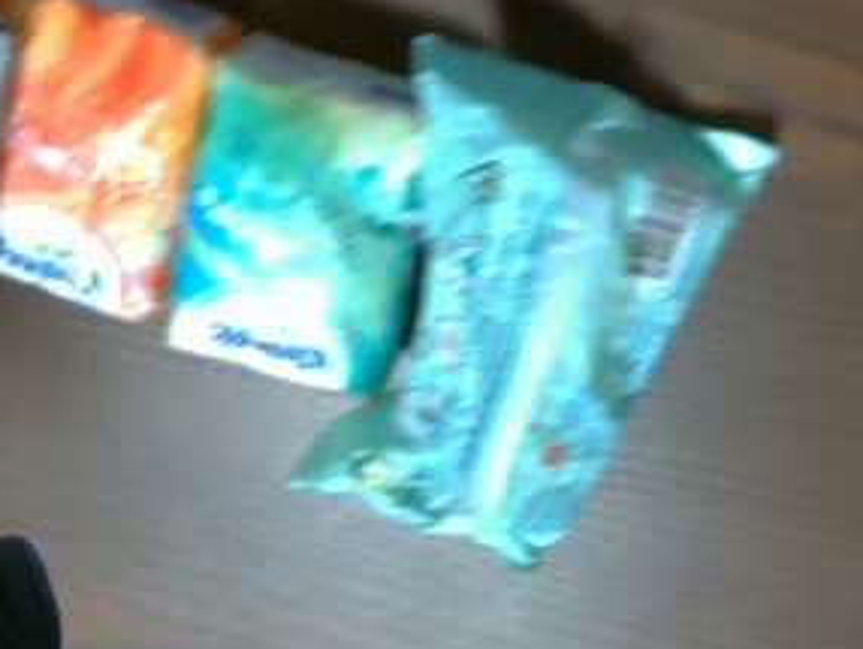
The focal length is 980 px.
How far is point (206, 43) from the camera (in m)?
0.207
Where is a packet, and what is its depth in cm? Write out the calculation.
Position in the image: (586, 194)
Edge pixels: (446, 528), (600, 86)
Span in the image = √((600 - 446)² + (528 - 86)²) = 468 px
Physical span ≈ 10.3 cm
Distance = focal length · physical span / span in the image = 980 · 10.3 / 468 = 21.6 cm
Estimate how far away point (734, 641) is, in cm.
28.2
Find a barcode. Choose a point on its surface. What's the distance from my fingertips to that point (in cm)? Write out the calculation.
Where the fingertips would meet: at (520, 597), depth ≈ 9.5 cm
Barcode: at (662, 227), depth ≈ 21.4 cm
Forward = object depth - fingertip depth = 21.4 - 9.5 = 11.9 cm
Right of the fingertips ≈ 3.1 cm
Down from the fingertips ≈ -3.7 cm
Distance = √(forward² + right² + down²) = √(11.9² + 3.1² + (-3.7)²) = 12.8 cm
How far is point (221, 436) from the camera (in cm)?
27.2
